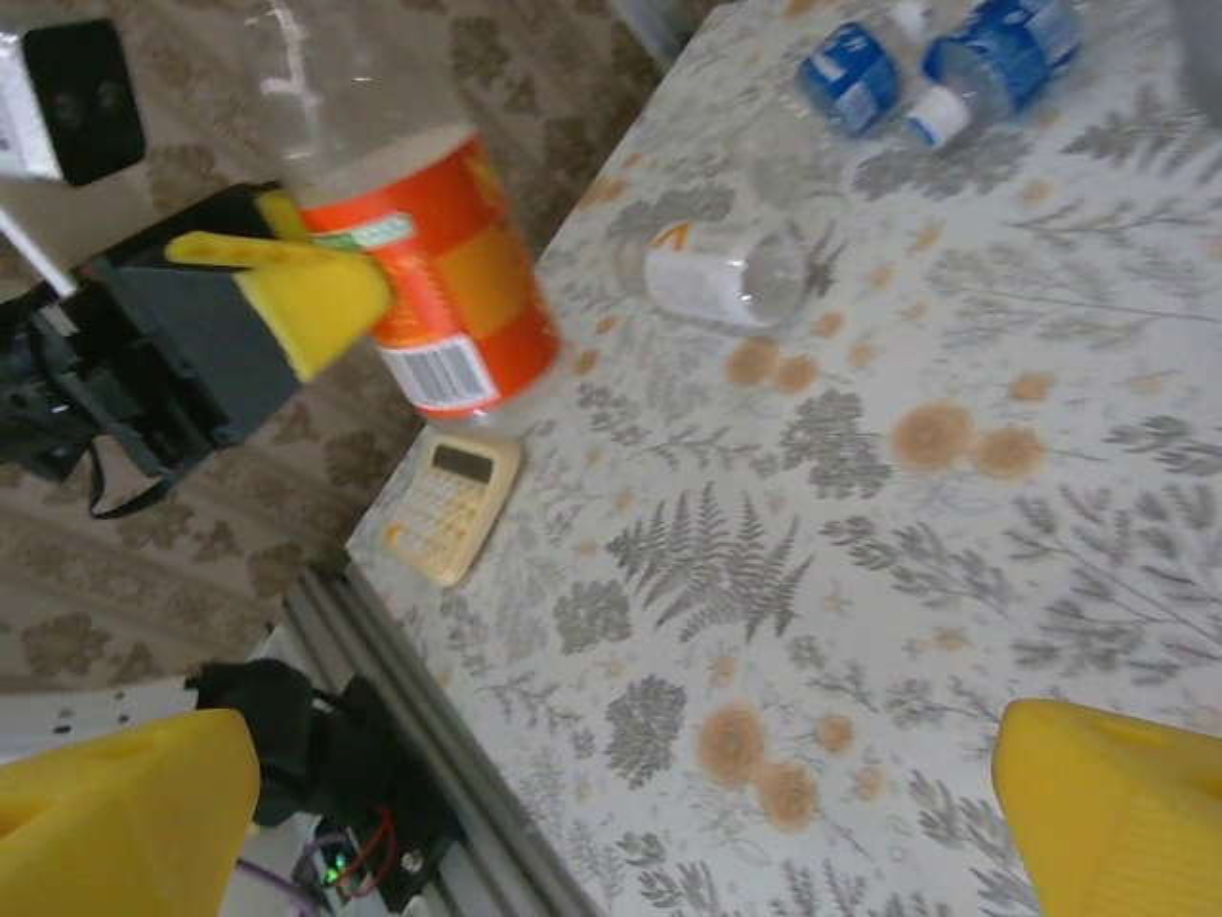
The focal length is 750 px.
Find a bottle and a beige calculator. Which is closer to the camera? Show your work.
Bottle: pixel (388, 172), depth ≈ 20.0 cm
Beige calculator: pixel (461, 486), depth ≈ 63.1 cm
Comparison: 20.0 < 63.1
Closer: bottle
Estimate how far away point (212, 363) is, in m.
0.22
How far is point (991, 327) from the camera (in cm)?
40.4
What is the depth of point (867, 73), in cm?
50.7
